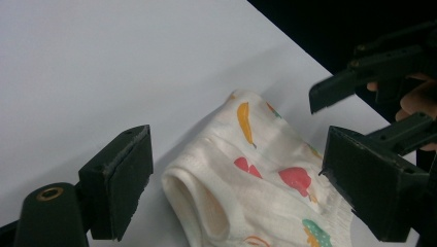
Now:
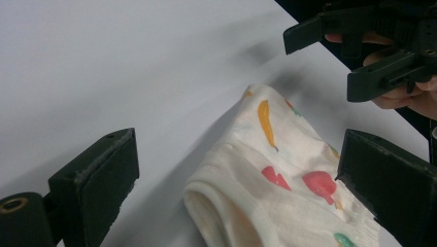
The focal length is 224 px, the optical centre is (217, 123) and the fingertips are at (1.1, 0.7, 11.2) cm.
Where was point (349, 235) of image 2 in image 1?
[320, 223]
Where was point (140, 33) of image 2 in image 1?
[133, 43]
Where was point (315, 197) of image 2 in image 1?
[289, 188]
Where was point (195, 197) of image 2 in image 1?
[171, 180]
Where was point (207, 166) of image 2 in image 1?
[184, 154]
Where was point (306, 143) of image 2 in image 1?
[285, 142]
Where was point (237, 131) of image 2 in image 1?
[215, 127]
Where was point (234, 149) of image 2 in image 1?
[210, 142]
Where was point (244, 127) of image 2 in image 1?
[222, 124]
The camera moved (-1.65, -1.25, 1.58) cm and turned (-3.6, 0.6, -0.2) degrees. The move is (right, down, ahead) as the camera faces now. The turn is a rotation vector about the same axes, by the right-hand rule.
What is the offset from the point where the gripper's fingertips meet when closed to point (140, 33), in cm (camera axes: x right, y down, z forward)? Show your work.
Match in image 1: (133, 43)
Lens distortion: small
Corrected for the turn = (133, 43) rotated by (3.6, -0.6, 0.2) degrees = (128, 26)
Disparity in x = 128 - 140 = -12 px
Pixels from centre = 128 - 217 = -89 px
Depth = (focal length × move right - pixels from centre × move ahead) / disparity = (224 × (-1.65) - (-89) × 1.58) / (-12) = (-369.6 - (-140.62)) / (-12) = -228.98 / (-12) = 19.1 cm
Right of the camera = (x - centre x) × depth / focal length = (140 - 217) × 19.1 / 224 = -6.6 cm
Down from the camera = (y - centre y) × depth / focal length = (33 - 123) × 19.1 / 224 = -7.7 cm
Offset = (right, down, depth) - fingertips = (-6.6, -7.7, 19.1) - (1.1, 0.7, 11.2) = (-7.7, -8.4, 7.9) cm
Would closing now pinch that exact spot? no
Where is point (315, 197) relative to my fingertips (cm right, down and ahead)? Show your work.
Match in image 1: (289, 188)
Lens distortion: small
Corrected for the turn = (289, 188) rotated by (3.6, -0.6, 0.2) degrees = (285, 173)
Disparity in x = 285 - 315 = -30 px
Pixels from centre = 285 - 217 = 68 px
Depth = (focal length × move right - pixels from centre × move ahead) / disparity = (224 × (-1.65) - 68 × 1.58) / (-30) = (-369.6 - 107.44) / (-30) = -477.04 / (-30) = 15.9 cm
Right of the camera ≈ 7.1 cm
Down from the camera ≈ 5.3 cm
Offset = (right, down, depth) - fingertips = (7.1, 5.3, 15.9) - (1.1, 0.7, 11.2) = (6.0, 4.6, 4.7) cm
Would closing now pinch that exact spot? no
